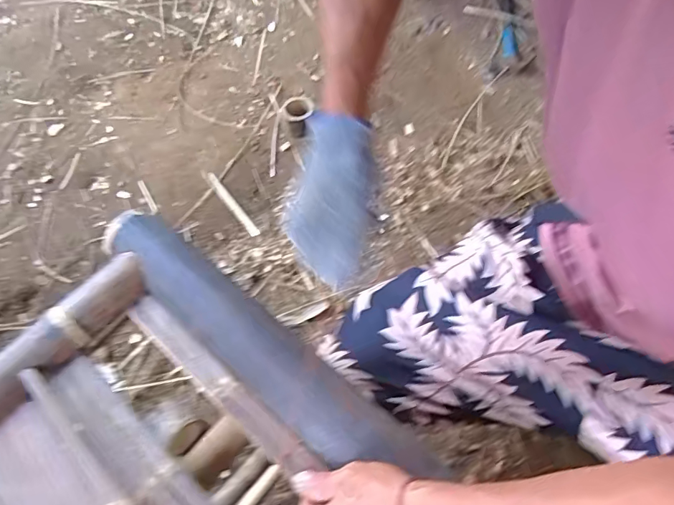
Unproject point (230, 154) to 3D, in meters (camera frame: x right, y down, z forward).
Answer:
(-0.224, -0.207, 0.999)

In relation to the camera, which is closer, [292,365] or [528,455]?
[292,365]

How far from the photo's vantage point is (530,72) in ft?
3.384

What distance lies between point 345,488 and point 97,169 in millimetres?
898

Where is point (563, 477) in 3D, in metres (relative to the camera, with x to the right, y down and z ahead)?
(0.146, 0.145, 0.300)

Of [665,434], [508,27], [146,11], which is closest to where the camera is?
[665,434]

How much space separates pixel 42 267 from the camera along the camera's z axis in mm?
908

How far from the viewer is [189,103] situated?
1.074 meters

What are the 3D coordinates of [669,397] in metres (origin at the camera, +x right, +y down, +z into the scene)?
(0.281, 0.123, 0.395)

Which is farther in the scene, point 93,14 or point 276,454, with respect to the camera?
point 93,14

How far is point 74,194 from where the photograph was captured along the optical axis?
0.976m

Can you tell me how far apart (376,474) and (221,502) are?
0.346 meters

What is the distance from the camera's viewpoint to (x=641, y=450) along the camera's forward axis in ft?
1.323

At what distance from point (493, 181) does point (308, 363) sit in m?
0.638

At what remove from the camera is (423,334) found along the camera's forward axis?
0.524 m

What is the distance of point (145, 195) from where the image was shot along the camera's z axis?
3.194 ft

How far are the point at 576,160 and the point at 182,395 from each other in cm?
67.8

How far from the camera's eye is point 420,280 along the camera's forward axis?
53.8 cm

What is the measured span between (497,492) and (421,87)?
0.913 metres

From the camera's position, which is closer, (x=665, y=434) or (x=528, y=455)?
(x=665, y=434)

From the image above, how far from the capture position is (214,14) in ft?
3.986

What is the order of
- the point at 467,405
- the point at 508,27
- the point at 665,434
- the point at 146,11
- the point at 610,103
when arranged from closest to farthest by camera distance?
the point at 610,103 < the point at 665,434 < the point at 467,405 < the point at 508,27 < the point at 146,11

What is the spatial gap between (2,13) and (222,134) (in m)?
0.826
